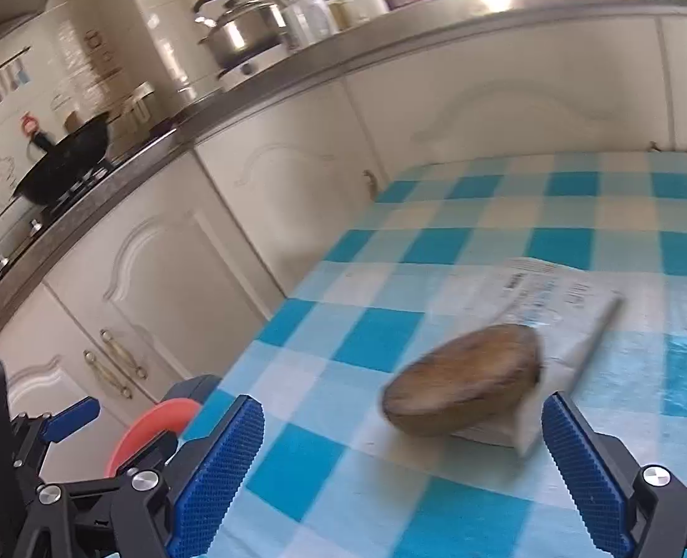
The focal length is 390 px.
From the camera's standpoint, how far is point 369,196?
60.5 cm

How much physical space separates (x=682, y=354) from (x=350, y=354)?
22.2 cm

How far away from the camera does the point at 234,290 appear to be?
2.818ft

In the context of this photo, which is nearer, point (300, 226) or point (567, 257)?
point (567, 257)

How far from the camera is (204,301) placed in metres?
0.798

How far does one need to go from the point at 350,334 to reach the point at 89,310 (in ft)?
1.864

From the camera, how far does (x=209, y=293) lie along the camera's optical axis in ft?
2.647

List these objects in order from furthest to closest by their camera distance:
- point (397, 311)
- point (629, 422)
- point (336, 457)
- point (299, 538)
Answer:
point (397, 311) → point (336, 457) → point (299, 538) → point (629, 422)

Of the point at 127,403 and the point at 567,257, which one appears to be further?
the point at 127,403

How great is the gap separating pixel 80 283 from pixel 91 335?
95 mm

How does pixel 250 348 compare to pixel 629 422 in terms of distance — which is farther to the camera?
pixel 250 348

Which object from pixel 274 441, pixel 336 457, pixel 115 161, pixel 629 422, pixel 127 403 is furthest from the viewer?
pixel 115 161

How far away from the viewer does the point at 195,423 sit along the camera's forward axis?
0.289 m

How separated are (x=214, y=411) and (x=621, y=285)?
1.056 ft

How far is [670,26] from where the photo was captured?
8.46 inches

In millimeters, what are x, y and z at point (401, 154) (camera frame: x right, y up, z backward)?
(78, 176, -520)

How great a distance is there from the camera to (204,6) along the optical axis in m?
0.748

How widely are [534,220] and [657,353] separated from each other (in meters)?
0.178

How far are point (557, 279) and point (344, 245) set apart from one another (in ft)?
0.787

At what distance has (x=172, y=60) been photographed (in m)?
0.920

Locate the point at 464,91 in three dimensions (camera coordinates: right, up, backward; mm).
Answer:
(136, 228, -408)

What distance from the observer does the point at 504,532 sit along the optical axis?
0.134m

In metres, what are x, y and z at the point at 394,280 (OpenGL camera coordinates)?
(0.044, -0.001, -0.327)
